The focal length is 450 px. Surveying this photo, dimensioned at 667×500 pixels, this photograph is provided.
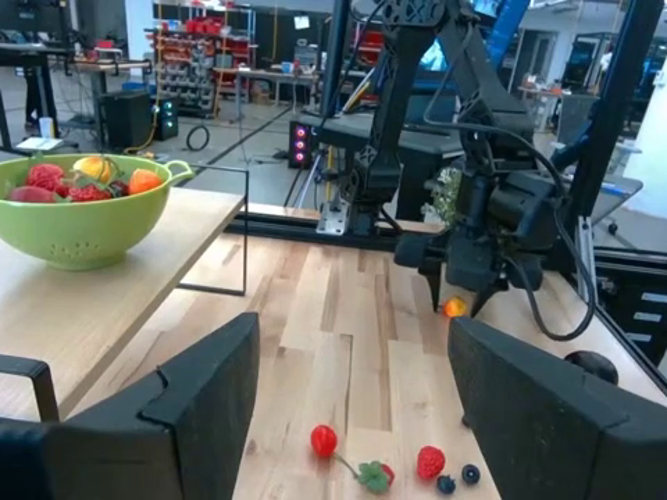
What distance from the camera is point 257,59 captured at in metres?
4.081

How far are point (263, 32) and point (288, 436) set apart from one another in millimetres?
4212

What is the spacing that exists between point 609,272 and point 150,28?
430.0 cm

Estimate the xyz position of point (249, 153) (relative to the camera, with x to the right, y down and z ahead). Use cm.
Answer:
(-70.9, -81.1, 376.3)

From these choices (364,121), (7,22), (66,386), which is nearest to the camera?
(66,386)

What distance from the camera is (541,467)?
72mm

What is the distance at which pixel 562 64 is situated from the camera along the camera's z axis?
13.285ft

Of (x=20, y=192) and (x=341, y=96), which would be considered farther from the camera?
(x=341, y=96)

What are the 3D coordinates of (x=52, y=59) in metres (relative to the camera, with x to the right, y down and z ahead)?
(-2.210, -1.501, 3.426)

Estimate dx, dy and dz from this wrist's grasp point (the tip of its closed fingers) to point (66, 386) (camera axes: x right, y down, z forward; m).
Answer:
(-0.149, 0.053, 0.123)

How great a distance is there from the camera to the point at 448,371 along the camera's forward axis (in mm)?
512

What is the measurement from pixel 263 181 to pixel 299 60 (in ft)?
4.613

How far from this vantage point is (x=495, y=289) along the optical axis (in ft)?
1.914

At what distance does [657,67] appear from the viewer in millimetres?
3419

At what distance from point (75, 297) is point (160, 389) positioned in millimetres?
291

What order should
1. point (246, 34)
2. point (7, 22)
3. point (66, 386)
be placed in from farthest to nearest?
point (246, 34)
point (7, 22)
point (66, 386)

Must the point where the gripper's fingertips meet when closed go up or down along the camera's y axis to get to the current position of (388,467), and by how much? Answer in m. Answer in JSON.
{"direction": "down", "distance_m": 0.160}

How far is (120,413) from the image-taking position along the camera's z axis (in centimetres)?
5.9

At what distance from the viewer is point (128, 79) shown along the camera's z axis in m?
3.908

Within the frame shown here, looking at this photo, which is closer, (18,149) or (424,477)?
(424,477)

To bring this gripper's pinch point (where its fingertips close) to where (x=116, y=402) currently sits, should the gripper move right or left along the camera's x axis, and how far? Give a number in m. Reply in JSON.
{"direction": "left", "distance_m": 0.037}

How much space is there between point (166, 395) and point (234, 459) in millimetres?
27

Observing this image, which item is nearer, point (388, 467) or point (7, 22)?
point (388, 467)

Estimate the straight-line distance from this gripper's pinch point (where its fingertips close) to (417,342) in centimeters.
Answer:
46.8

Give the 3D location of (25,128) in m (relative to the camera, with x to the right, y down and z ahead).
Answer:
(-2.454, -0.971, 3.466)

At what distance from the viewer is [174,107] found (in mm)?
3862

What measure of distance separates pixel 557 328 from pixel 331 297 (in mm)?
314
